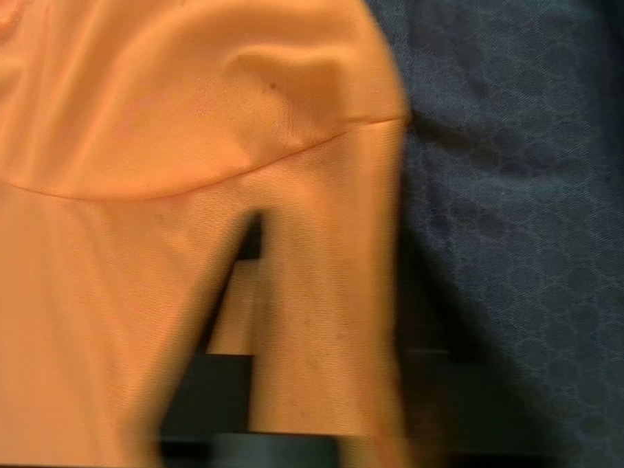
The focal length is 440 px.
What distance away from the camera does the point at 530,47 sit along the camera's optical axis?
11.3cm

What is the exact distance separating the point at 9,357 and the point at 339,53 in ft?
0.61

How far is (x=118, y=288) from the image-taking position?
0.15m

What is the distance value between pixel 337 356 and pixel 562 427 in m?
0.06

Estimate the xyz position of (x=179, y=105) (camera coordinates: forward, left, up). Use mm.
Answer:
(136, 41, 40)

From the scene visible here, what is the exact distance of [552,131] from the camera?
0.368 feet

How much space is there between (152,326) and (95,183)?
2.06 inches

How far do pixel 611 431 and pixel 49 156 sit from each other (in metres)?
0.19

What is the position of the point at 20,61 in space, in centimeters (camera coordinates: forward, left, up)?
(17.2, 11.8, 7.0)

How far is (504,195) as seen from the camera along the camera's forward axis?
117 mm

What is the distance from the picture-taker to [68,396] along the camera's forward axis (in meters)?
0.17

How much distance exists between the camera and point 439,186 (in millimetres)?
123

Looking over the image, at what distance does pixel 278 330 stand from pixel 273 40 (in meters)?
0.08

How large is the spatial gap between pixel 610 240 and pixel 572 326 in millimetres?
22

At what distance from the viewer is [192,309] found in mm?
142

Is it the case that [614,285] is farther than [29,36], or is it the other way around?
[29,36]

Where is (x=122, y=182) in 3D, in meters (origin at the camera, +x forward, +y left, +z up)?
(0.143, 0.063, 0.017)

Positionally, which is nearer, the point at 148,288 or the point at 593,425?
the point at 593,425

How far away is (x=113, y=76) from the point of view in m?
0.14

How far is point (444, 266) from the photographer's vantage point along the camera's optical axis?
121mm

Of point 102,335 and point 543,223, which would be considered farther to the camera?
point 102,335
